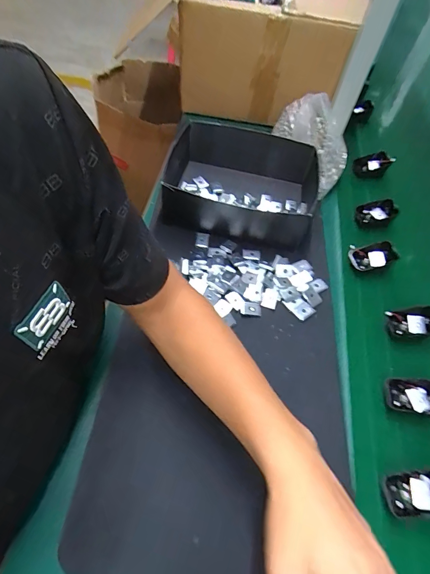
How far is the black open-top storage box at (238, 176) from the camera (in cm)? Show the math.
Edge pixels: (164, 166), (316, 199)
Physical size ≈ 27.2 cm
Size in the image = √((316 - 164)² + (199 - 166)²) = 156 px
Focal length ≈ 350 px
Distance from the camera = focal length · physical size / size in the image = 350 · 27.2 / 156 = 61.0 cm
